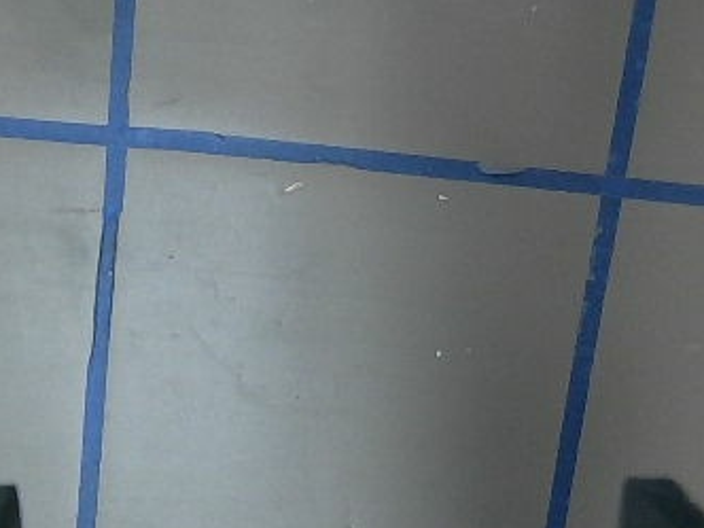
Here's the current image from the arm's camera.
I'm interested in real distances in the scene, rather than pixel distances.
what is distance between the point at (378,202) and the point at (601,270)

0.113 metres.

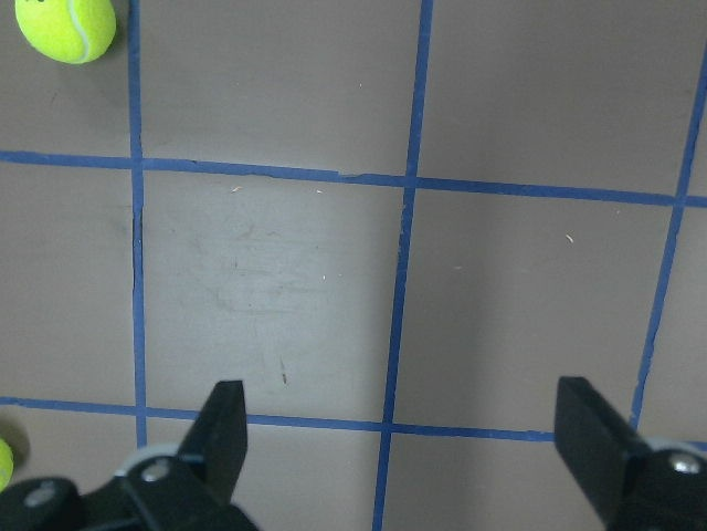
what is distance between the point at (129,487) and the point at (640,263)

0.481 metres.

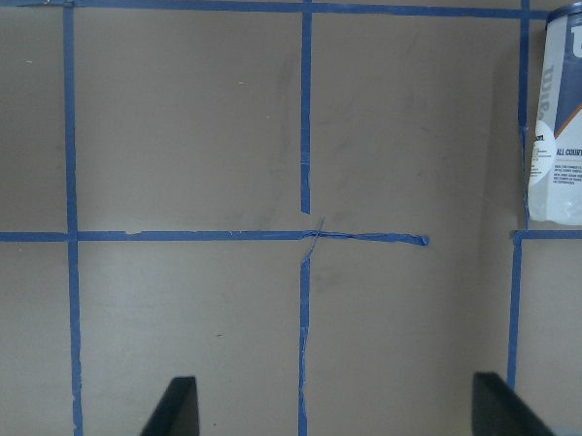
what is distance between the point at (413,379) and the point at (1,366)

0.448 metres.

